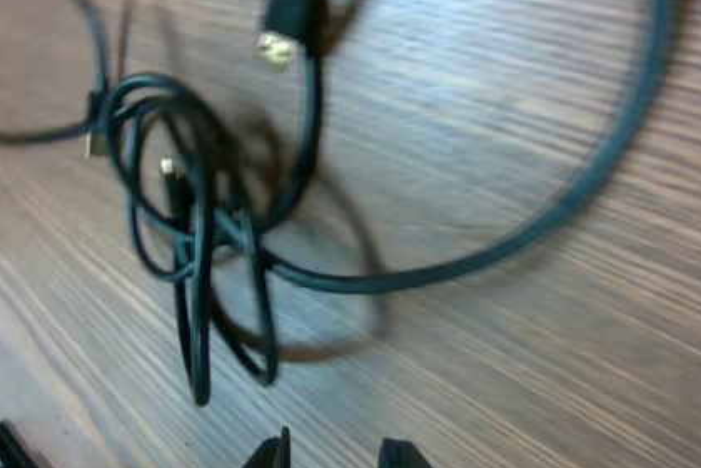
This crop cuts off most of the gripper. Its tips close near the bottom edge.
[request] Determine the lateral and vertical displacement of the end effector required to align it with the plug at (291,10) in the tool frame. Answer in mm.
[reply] 18 mm left and 74 mm up
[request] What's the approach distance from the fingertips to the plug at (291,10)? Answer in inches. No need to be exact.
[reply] approximately 5 in
